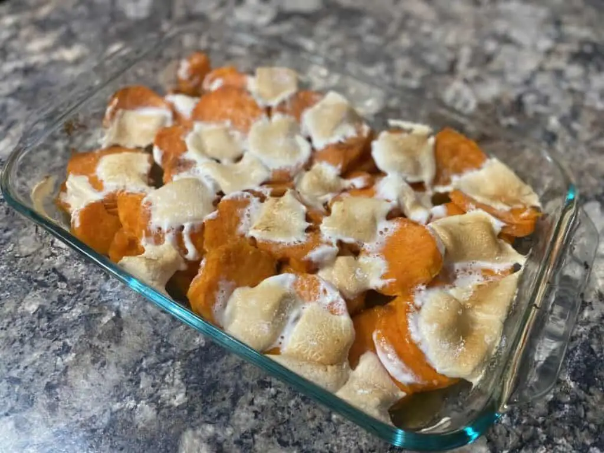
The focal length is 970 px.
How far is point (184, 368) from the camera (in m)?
0.425
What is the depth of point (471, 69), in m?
0.628
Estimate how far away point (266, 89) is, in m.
0.526
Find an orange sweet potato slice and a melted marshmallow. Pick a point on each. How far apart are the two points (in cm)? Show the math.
Orange sweet potato slice: pixel (408, 347), depth ≈ 41.3 cm
Melted marshmallow: pixel (463, 327), depth ≈ 42.2 cm
Gap across the image ≈ 2.6 cm
Depth gap = 42.2 − 41.3 = 0.9 cm
Distance = √(gap across the image² + depth gap²) = √(2.6² + 0.9²) = 2.8 cm
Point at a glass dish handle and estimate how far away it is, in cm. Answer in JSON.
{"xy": [554, 319], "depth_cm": 44.4}
